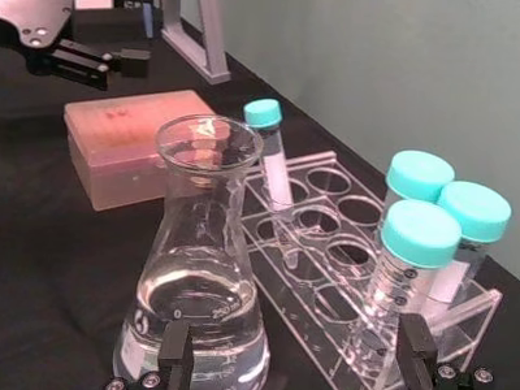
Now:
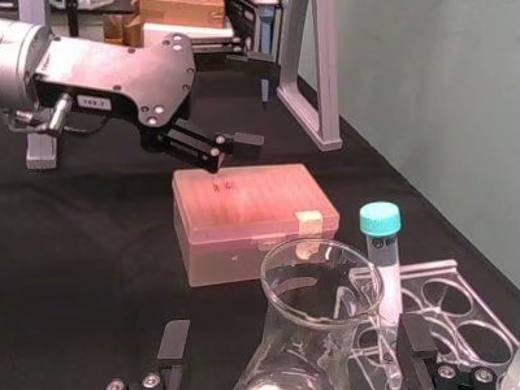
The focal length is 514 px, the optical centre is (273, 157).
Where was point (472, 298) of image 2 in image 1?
[350, 179]
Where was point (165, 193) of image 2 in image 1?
[56, 133]
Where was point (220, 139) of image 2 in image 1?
[107, 56]
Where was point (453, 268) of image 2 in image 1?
[333, 158]
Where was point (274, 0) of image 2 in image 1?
out of view
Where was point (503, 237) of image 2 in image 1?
[386, 157]
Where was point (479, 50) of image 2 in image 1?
out of view
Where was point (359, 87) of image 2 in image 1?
[245, 33]
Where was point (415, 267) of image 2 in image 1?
[300, 159]
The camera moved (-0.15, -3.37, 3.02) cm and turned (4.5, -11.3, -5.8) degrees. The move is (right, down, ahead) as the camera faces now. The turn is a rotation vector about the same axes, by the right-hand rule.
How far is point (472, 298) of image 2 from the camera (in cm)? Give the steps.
Same point in image 1: (350, 179)
Lens distortion: small
Corrected for the turn = (350, 179) rotated by (-4.5, 11.3, 5.8) degrees = (454, 235)
Disparity in y = 235 − 298 = -63 px
Pixels from centre = 235 − 157 = 78 px
Depth = (focal length × move down − pixels from centre × move ahead) ÷ disparity = (514 × (-3.37) − 78 × 3.02) ÷ (-63) = (-1732.18 − 235.56) ÷ (-63) = -1967.74 ÷ (-63) = 31.2 cm
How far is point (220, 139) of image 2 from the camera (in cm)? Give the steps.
Same point in image 1: (107, 56)
Lens distortion: small
Corrected for the turn = (107, 56) rotated by (-4.5, 11.3, 5.8) degrees = (223, 90)
Disparity in y = 90 − 139 = -49 px
Pixels from centre = 90 − 157 = -67 px
Depth = (focal length × move down − pixels from centre × move ahead) ÷ disparity = (514 × (-3.37) − (-67) × 3.02) ÷ (-49) = (-1732.18 − (-202.34)) ÷ (-49) = -1529.84 ÷ (-49) = 31.2 cm
